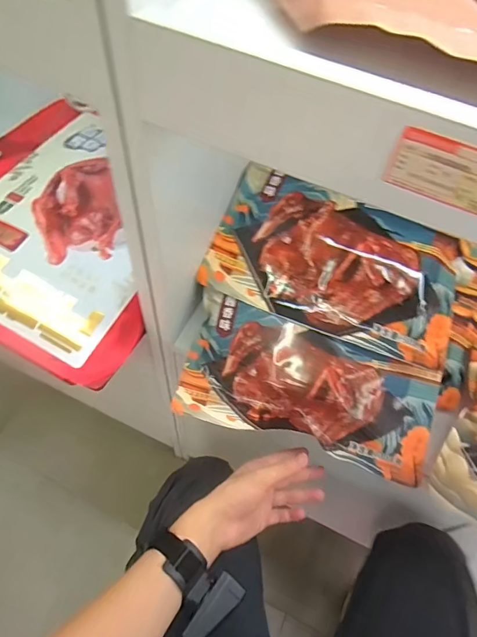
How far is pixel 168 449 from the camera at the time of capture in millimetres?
1106

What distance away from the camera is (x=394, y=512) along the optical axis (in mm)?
723

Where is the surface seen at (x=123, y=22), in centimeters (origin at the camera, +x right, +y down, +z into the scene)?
(-6.9, -17.7, 26.5)

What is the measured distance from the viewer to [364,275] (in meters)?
0.516

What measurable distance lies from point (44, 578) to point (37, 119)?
3.307ft

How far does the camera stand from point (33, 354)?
20.80 inches

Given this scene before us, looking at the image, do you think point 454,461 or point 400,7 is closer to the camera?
point 400,7

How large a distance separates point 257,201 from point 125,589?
442mm

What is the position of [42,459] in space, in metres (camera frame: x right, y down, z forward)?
(-0.474, 0.340, 1.068)

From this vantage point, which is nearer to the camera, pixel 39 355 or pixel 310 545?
pixel 39 355

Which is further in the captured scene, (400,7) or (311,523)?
(311,523)

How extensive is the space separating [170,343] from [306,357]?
0.189 meters

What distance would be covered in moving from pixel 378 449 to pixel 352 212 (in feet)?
0.933

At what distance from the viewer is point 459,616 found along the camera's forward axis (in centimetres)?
50.0

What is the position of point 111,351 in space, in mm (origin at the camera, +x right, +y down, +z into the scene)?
(-158, 41, 549)

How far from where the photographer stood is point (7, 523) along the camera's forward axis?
3.426ft

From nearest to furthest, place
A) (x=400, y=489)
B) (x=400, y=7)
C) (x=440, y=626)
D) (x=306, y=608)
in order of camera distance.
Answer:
(x=400, y=7) < (x=440, y=626) < (x=400, y=489) < (x=306, y=608)

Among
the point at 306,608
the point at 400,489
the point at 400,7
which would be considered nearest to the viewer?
the point at 400,7

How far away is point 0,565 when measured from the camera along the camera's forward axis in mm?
1030

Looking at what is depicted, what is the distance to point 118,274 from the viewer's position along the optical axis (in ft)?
1.878

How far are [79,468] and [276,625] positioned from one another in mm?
576

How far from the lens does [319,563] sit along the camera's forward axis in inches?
38.83

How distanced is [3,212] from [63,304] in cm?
17.1
